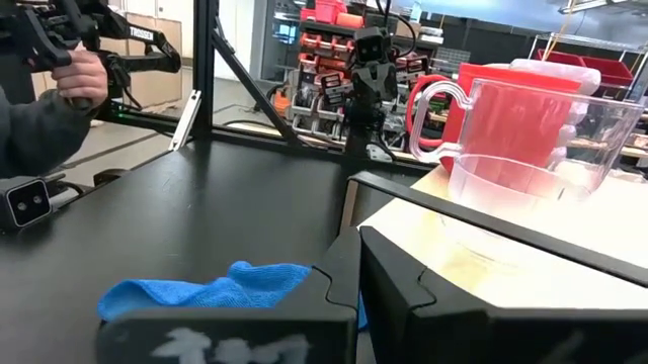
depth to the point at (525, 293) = 143 mm
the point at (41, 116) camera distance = 518 mm
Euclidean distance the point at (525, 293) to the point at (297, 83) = 2132 mm
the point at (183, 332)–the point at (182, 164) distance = 599 mm
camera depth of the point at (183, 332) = 35 mm
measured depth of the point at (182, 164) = 582 mm
